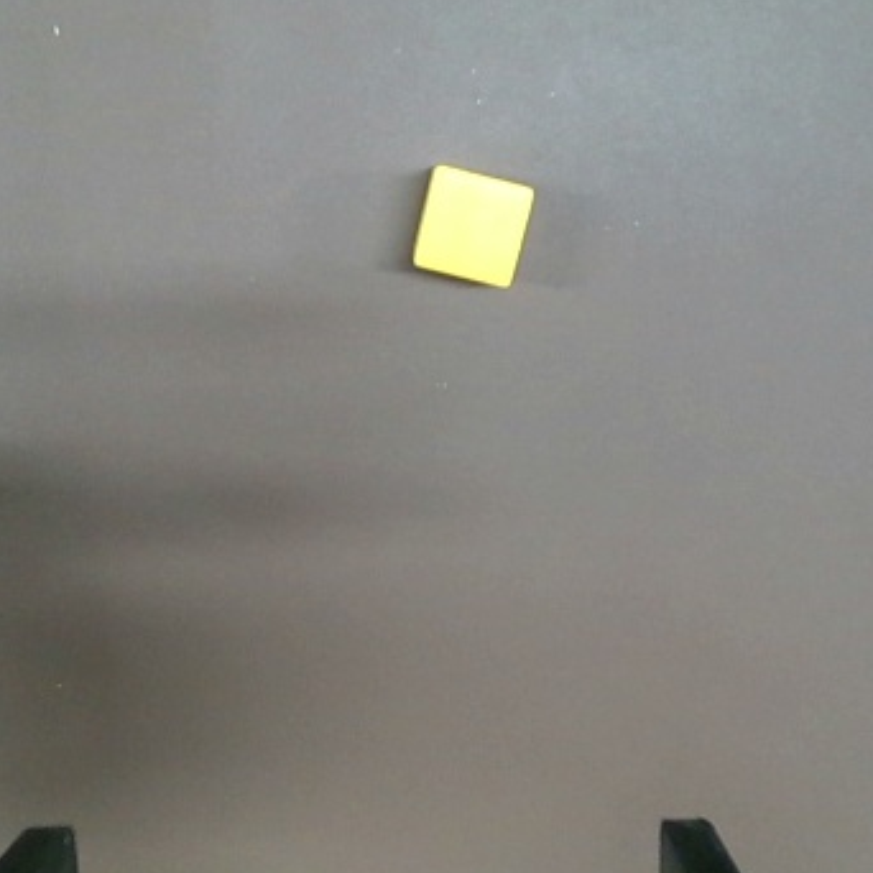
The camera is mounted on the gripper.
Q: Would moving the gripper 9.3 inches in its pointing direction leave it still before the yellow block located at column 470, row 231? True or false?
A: true
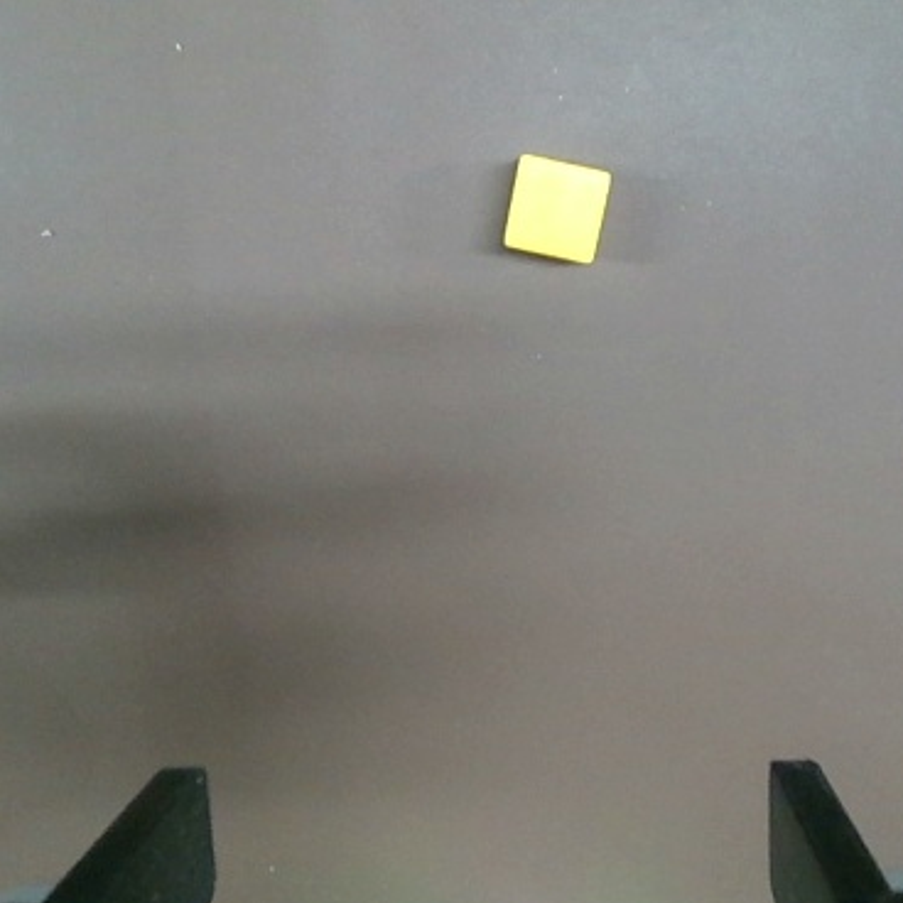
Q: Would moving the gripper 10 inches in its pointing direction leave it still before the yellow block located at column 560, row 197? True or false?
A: true
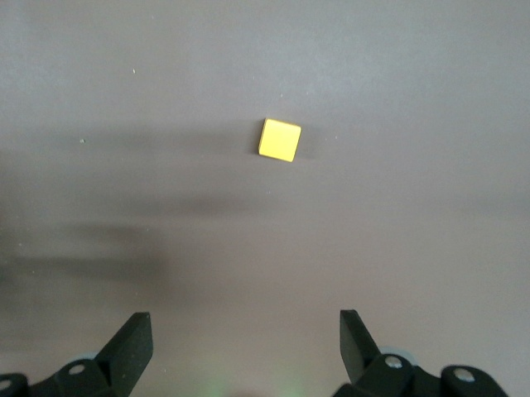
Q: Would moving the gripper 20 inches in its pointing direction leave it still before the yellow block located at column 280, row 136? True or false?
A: false
